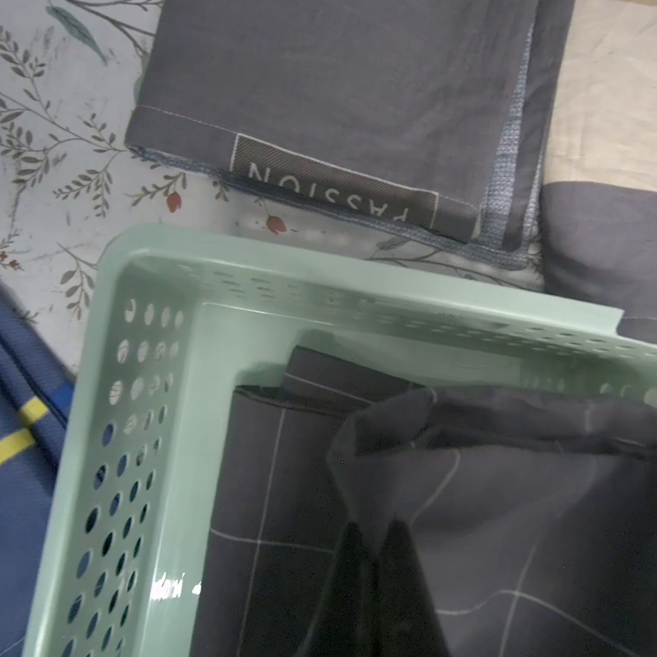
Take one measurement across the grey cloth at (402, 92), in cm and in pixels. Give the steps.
True size ≈ 22.4 cm
Endpoints: (154, 46), (548, 119)
Size in pixels = √((548 − 154)² + (119 − 46)²) = 401 px
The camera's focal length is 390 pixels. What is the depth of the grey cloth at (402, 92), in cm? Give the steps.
Distance = focal length × true size / size in pixels = 390 × 22.4 / 401 = 21.8 cm
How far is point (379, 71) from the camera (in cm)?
21.9
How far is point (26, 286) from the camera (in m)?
0.208
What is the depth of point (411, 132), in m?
0.220
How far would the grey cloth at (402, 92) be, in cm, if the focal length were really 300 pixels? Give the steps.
Distance = focal length × true size / size in pixels = 300 × 22.4 / 401 = 16.8 cm
